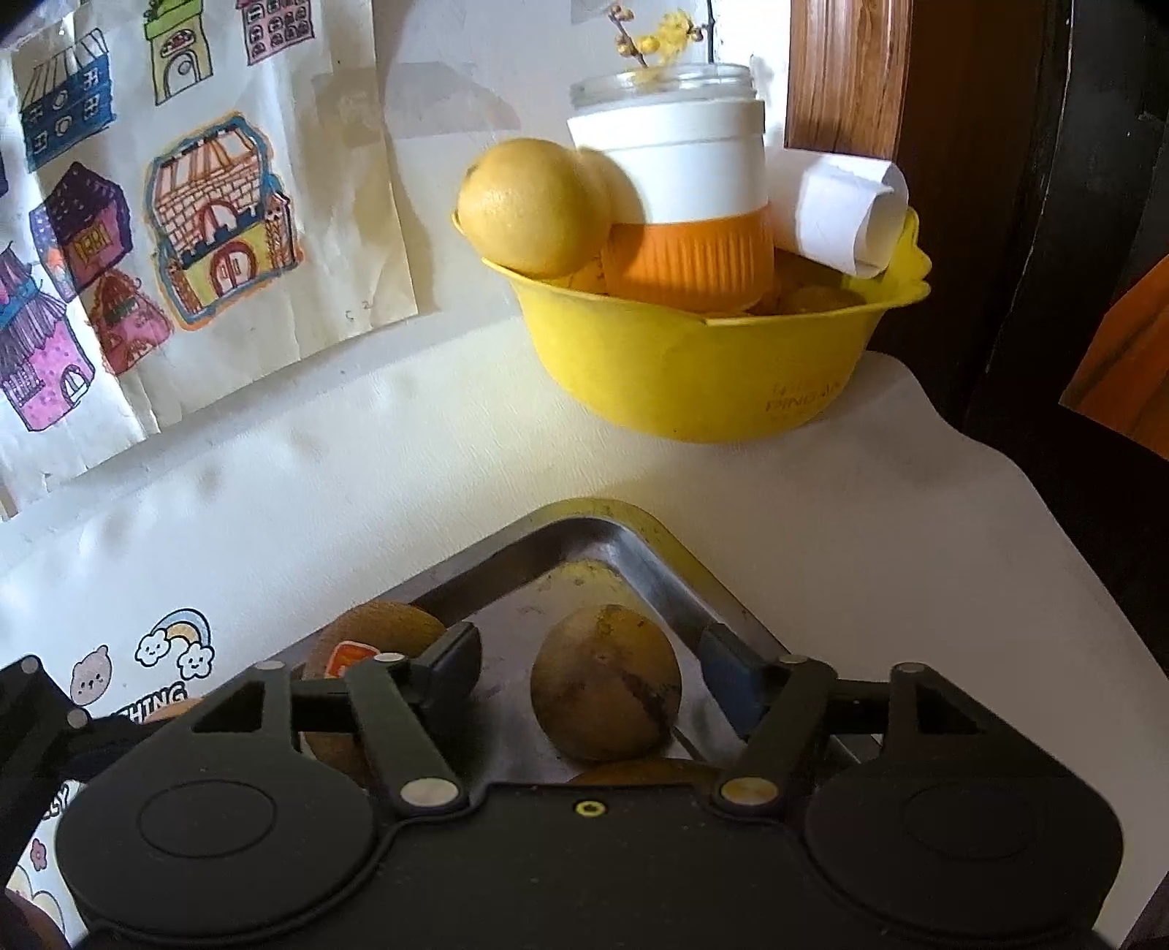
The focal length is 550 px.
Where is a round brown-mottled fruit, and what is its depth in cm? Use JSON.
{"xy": [606, 677], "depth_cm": 14.7}
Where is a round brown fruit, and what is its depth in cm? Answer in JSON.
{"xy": [379, 625], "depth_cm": 15.4}
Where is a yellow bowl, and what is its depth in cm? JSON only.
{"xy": [659, 370], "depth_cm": 19.7}
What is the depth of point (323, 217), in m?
0.237
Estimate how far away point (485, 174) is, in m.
0.163
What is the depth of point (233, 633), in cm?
20.5
